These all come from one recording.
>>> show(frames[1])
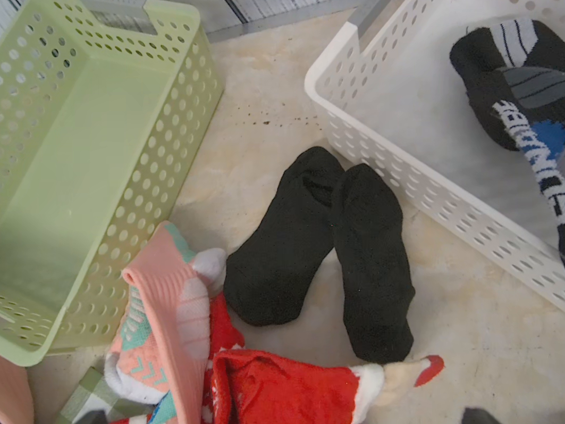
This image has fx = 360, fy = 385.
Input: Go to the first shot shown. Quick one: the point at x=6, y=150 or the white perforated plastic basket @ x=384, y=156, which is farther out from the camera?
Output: the point at x=6, y=150
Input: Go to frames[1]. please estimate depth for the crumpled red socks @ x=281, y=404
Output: approx. 210 millimetres
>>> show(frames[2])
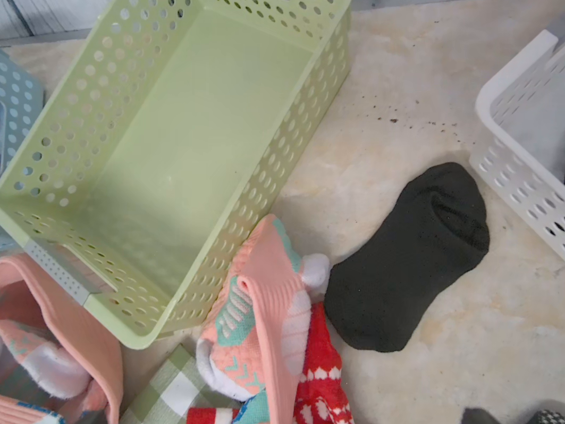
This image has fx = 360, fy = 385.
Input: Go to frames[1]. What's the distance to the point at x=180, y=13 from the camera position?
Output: approx. 312 millimetres
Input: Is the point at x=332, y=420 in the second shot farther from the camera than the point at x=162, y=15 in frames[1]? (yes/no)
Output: no
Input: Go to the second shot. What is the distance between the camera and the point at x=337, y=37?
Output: approx. 270 millimetres
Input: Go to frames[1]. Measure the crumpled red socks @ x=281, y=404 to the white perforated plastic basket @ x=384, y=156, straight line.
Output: approx. 168 millimetres
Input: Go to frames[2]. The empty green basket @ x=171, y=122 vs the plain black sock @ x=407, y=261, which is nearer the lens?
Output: the plain black sock
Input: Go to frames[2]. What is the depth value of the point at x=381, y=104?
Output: approx. 320 millimetres
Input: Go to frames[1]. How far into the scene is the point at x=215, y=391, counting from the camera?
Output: approx. 230 millimetres
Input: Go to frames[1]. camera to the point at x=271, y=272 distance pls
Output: approx. 302 millimetres
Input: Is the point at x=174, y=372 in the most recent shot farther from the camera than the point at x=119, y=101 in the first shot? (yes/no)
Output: no
